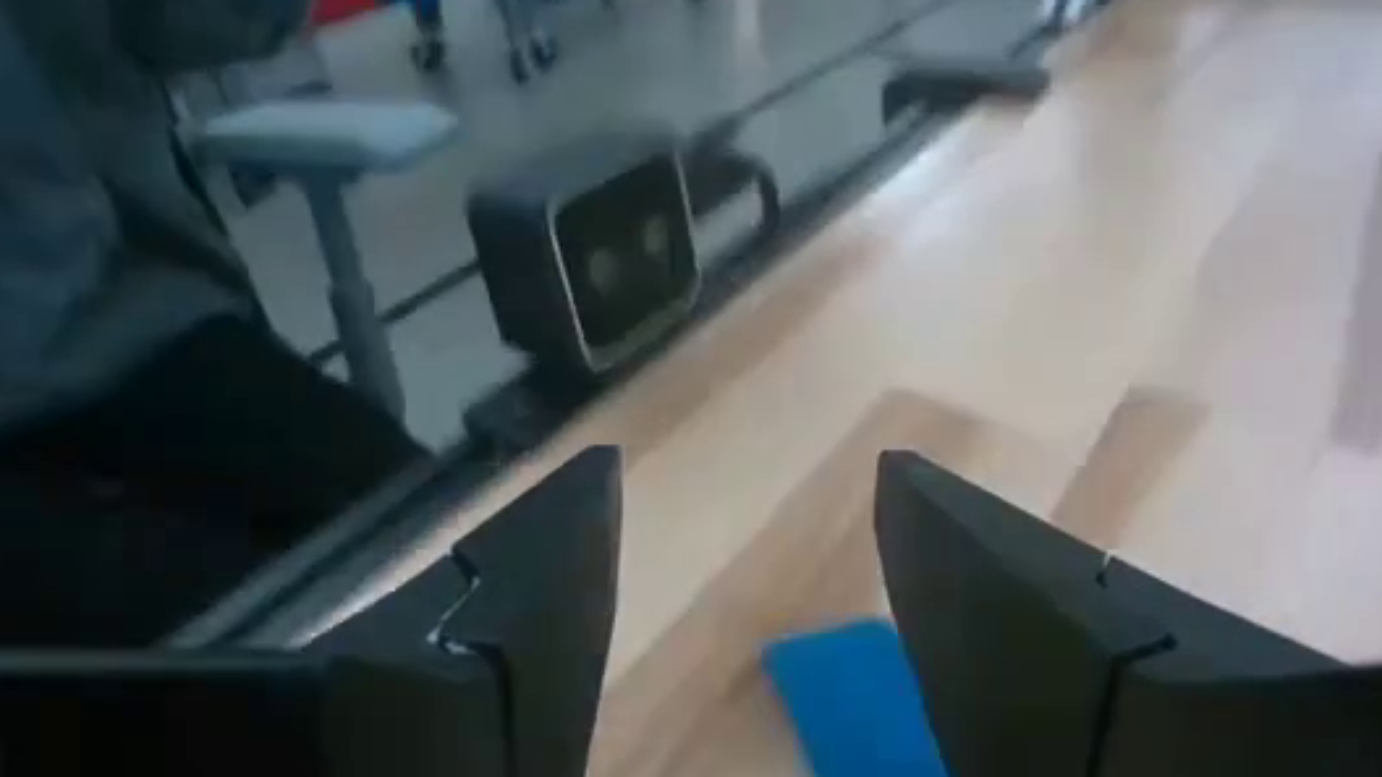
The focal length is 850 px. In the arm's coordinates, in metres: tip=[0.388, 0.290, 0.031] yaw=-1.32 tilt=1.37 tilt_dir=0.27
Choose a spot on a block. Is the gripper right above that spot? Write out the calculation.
Block: pixel (857, 702)
Going straight down, the gripper lands at: (764, 694)
Offset right in the picture ≈ 0.014 m
Offset up in the picture ≈ -0.003 m
Picture right, in the arm's axes = (cos(yaw), sin(yaw)) = (cos(-1.32), sin(-1.32)) = (0.248, -0.969)
Picture up, in the arm's axes = (-sin(yaw), cos(yaw)) = (0.969, 0.248)
Move = offset right × picture right + offset up × picture up = 0.014 × (0.248, -0.969) + (-0.003) × (0.969, 0.248) = (0.001, -0.014) m
Goal = tip + move = (0.388, 0.290) + (0.001, -0.014) = (0.389, 0.276) m
Distance to move = √(0.001² + (-0.014)²) = 0.014 m
Lined up (within 0.02 m)? 0.014 < 0.02, so yes
